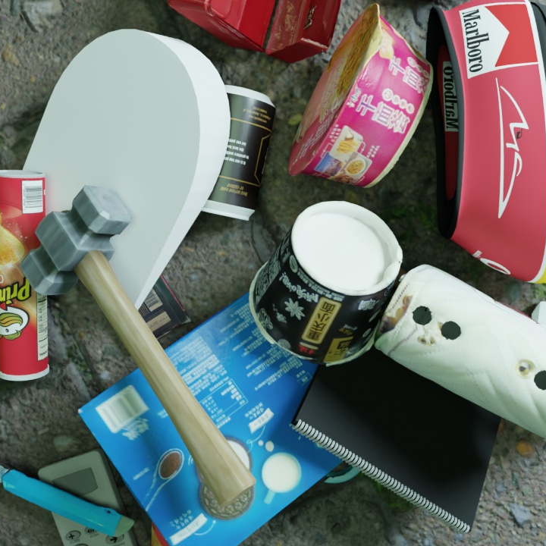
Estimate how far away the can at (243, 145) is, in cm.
72.4
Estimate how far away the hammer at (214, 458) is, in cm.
64.7
